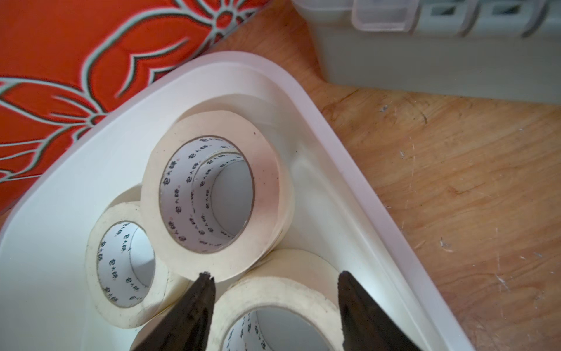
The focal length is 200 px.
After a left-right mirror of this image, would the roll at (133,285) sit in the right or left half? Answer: right
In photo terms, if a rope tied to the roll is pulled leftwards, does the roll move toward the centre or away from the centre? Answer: away from the centre
